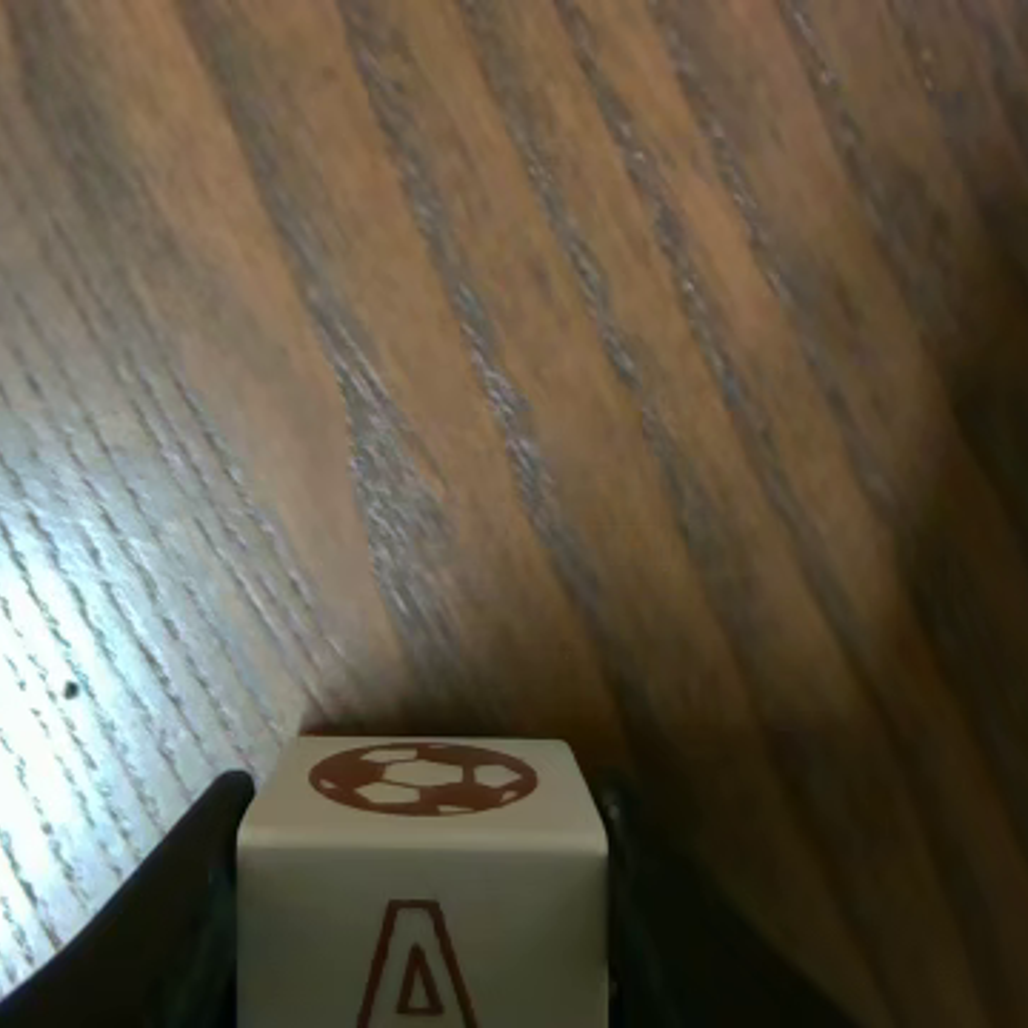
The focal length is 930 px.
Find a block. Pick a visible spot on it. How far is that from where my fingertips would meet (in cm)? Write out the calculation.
Where the fingertips would meet: pixel (403, 850), depth ~ 9.5 cm
Block: pixel (424, 852), depth ~ 7.6 cm
Forward = object depth - fingertip depth = 7.6 - 9.5 = -1.9 cm
Right of the fingertips ~ 0.2 cm
Down from the fingertips ~ -0.7 cm
Distance = sqrt(forward**2 + right**2 + down**2) = sqrt((-1.9)**2 + 0.2**2 + (-0.7)**2) = 2.0 cm
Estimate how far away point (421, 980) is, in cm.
7.6
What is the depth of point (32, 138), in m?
0.10
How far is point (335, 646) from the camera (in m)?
0.10
